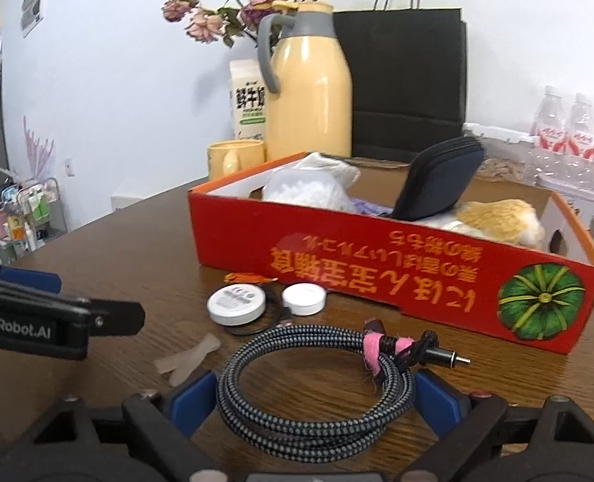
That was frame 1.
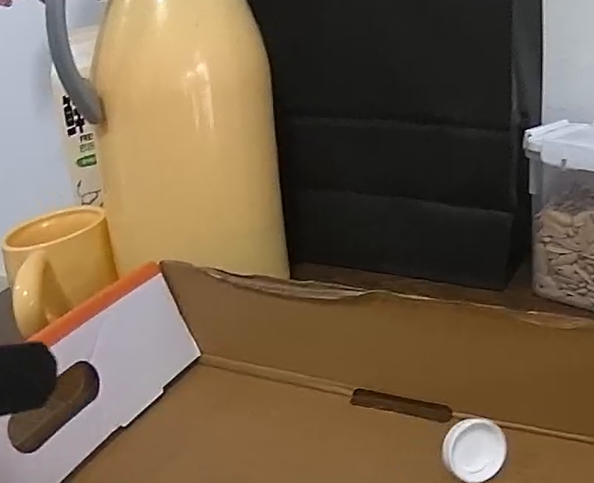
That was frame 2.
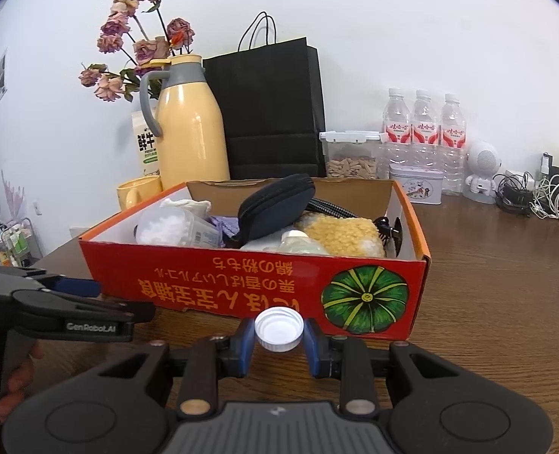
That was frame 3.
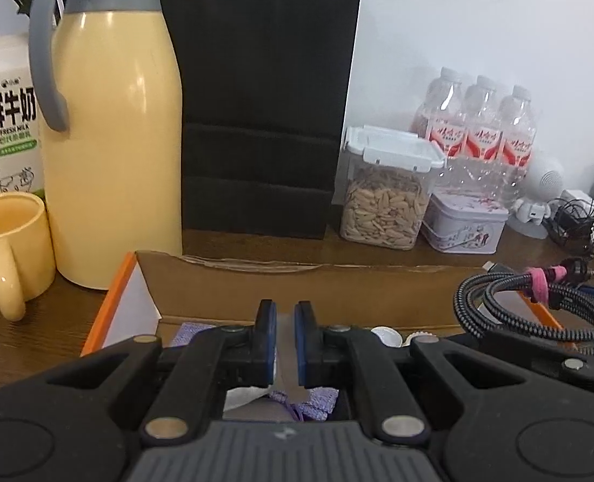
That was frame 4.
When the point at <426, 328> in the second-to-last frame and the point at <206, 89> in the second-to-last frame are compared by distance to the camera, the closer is the point at <426, 328> in the second-to-last frame.
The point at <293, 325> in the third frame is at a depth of 138 millimeters.
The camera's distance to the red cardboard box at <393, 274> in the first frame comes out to 235 millimeters.
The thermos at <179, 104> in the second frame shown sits 403 millimeters from the camera.
